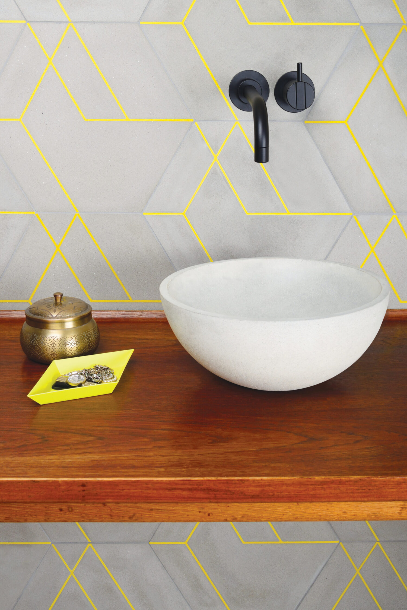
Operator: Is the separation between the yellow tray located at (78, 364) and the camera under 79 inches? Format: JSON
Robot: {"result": true}
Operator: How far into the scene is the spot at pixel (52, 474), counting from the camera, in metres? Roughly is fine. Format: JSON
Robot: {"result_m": 0.88}
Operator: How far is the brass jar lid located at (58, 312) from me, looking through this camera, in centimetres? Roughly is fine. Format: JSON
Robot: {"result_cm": 114}
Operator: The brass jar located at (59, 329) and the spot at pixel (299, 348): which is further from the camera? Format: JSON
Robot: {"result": "brass jar located at (59, 329)"}
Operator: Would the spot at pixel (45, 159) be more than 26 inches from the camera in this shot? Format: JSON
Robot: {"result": true}
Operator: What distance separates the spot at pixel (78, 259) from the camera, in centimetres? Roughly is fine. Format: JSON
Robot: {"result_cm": 137}
